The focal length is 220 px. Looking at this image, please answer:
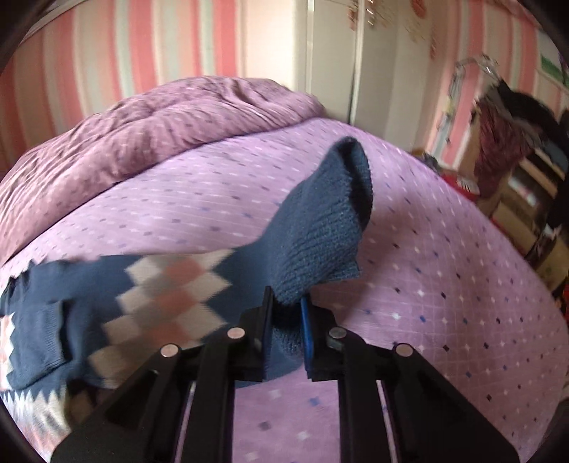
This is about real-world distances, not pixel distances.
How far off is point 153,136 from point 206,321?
468 mm

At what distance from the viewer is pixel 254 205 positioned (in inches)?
13.07

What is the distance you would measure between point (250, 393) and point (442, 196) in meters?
0.447

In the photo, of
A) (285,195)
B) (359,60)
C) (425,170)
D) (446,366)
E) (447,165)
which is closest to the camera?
(446,366)

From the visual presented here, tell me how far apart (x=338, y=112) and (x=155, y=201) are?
1.045m

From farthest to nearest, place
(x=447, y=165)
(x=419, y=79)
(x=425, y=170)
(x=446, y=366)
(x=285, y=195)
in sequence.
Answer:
(x=447, y=165) → (x=419, y=79) → (x=425, y=170) → (x=285, y=195) → (x=446, y=366)

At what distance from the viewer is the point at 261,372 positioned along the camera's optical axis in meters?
0.061

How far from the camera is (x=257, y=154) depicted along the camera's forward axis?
45.8 centimetres

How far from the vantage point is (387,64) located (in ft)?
2.976

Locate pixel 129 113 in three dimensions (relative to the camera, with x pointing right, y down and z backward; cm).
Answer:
(-47.3, -36.8, -46.9)

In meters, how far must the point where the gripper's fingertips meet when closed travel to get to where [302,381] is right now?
0.105

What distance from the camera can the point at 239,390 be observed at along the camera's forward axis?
0.160 meters

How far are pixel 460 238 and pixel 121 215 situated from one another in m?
0.604

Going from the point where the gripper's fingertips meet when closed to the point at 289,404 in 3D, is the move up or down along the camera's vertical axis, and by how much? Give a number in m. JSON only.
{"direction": "down", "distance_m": 0.113}

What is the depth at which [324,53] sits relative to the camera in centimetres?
75.8

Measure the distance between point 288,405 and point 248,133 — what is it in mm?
592

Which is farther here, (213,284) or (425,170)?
(425,170)

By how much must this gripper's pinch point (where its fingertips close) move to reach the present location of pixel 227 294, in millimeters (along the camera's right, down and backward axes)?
(-61, 26, -90)

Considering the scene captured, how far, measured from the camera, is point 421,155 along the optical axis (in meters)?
1.655

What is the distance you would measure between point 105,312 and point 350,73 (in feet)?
4.247

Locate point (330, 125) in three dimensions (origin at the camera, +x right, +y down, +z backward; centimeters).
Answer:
(14.2, -33.8, -61.9)

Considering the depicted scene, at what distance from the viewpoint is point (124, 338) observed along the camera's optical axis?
0.167 meters

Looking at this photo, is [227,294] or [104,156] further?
[104,156]

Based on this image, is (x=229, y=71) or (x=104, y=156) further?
(x=229, y=71)

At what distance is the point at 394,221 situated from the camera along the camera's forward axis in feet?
0.999

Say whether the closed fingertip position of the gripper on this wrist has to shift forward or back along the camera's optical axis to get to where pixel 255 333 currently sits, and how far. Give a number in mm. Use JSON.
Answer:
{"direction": "back", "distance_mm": 54}

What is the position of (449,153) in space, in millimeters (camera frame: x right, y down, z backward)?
(1489, -731, -1472)
